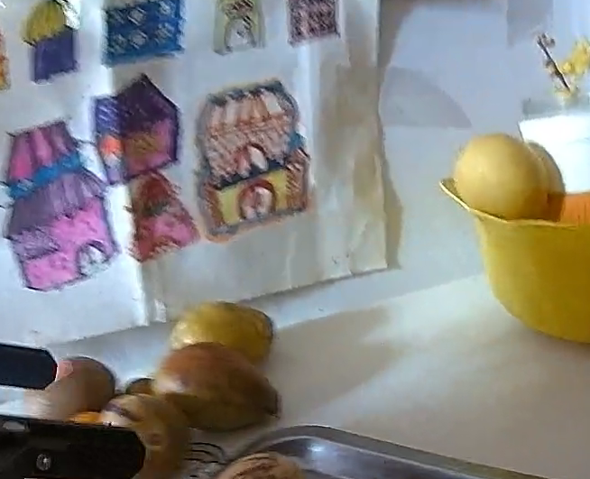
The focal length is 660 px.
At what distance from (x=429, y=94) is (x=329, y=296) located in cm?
17.3

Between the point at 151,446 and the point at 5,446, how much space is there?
18.2cm

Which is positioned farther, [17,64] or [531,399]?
[17,64]

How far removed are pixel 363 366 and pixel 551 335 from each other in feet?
0.417

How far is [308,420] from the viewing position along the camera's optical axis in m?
0.393

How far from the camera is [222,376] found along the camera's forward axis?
1.239 ft

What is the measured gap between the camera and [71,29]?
41.2 centimetres

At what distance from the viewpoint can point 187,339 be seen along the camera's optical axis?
1.389 feet

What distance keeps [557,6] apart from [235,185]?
29.2 centimetres

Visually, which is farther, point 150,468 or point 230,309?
point 230,309

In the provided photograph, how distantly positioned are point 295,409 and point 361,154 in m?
0.195

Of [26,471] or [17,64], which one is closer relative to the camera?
[26,471]

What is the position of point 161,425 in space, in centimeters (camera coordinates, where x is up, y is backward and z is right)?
(-9.6, -34.8, -7.4)

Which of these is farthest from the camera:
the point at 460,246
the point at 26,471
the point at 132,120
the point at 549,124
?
the point at 460,246

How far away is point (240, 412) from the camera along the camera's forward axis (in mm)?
379

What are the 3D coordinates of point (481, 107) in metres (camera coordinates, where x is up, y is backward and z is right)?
(0.107, -0.515, 0.143)

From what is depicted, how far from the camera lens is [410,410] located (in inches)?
15.05

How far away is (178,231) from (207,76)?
0.354ft

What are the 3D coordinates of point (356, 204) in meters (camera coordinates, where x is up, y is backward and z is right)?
(0.026, -0.504, 0.046)

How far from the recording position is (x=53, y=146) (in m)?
0.433

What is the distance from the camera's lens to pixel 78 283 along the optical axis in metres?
0.458

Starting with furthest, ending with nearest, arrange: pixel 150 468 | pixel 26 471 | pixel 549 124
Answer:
pixel 549 124 > pixel 150 468 > pixel 26 471

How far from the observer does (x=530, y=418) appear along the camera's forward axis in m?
0.355
